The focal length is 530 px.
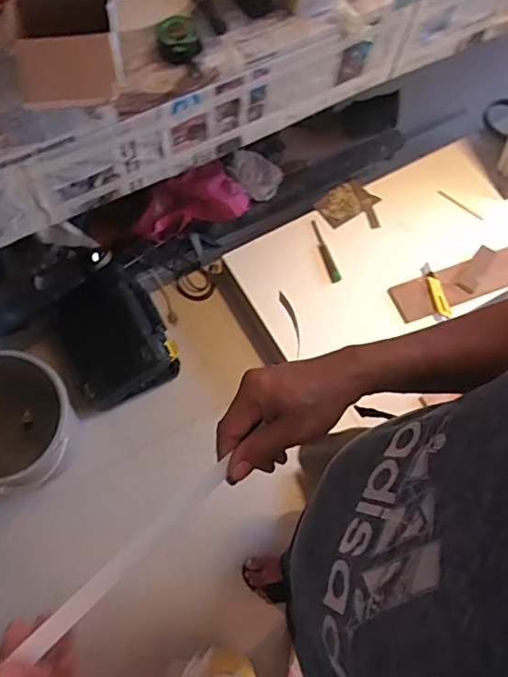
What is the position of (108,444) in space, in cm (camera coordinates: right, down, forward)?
(-42.2, 30.7, 150.2)

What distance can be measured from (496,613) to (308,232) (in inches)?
57.84

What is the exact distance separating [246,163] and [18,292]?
826 mm

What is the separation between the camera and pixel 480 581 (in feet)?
0.80

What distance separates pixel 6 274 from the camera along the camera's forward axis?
1578mm

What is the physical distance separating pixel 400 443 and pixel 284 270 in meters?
1.21

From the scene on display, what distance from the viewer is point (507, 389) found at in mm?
317

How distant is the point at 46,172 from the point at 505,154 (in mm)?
1552

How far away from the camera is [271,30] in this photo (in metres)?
1.02

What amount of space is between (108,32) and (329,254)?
91.7cm

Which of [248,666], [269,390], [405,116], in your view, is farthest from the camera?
[405,116]

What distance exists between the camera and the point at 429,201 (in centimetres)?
168.4

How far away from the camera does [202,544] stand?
153.6 centimetres

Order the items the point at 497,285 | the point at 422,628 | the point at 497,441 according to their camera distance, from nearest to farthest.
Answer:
1. the point at 422,628
2. the point at 497,441
3. the point at 497,285

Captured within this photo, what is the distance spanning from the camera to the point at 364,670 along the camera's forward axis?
0.28m

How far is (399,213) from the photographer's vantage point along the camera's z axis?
5.457 feet

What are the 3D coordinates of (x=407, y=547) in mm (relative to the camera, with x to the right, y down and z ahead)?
(87, 119, 305)

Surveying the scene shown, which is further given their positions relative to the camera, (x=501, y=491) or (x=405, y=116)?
(x=405, y=116)

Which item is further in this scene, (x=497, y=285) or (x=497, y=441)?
(x=497, y=285)

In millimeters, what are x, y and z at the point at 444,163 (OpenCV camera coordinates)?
(590, -545, 1732)

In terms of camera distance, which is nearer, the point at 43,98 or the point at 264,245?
the point at 43,98

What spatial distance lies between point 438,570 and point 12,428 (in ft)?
4.37

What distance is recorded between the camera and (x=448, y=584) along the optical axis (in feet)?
0.85
